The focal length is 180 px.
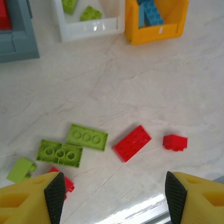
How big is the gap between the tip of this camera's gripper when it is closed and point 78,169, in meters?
0.215

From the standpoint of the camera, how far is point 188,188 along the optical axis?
0.069 meters

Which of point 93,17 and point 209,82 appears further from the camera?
point 209,82

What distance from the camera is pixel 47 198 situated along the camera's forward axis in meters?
0.071

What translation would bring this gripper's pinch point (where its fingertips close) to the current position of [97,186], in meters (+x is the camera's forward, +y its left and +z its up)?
(0.201, 0.025, -0.083)

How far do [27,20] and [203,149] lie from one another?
14.77 inches

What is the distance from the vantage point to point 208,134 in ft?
1.221

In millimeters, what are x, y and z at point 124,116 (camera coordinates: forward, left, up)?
(336, -24, -9)

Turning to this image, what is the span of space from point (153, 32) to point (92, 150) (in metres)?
0.250

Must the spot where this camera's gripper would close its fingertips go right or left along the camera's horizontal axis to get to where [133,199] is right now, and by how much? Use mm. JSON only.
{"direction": "right", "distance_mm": 34}

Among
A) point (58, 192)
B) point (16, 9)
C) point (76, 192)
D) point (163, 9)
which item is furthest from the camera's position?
point (163, 9)

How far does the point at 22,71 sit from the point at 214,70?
1.337 feet

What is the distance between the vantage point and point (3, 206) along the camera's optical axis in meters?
0.067

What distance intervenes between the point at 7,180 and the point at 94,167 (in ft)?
0.422

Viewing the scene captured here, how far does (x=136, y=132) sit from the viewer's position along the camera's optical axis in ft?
1.032

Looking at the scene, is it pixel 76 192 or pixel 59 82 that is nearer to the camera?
pixel 76 192

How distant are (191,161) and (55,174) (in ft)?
1.063

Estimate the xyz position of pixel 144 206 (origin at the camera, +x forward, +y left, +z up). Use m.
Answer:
(0.303, -0.055, -0.159)

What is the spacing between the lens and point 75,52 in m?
0.344

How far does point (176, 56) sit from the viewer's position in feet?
1.324

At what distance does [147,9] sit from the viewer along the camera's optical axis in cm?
38.4

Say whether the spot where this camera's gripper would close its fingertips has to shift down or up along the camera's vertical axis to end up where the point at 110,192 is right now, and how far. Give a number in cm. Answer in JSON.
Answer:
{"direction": "down", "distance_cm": 9.5}

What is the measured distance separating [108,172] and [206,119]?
0.770 ft

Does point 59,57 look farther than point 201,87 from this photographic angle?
No

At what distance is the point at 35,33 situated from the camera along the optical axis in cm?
33.3

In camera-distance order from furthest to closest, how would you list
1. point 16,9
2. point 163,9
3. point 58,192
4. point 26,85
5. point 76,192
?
1. point 163,9
2. point 16,9
3. point 26,85
4. point 76,192
5. point 58,192

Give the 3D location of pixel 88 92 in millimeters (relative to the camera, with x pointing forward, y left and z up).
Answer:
(330, 42, 35)
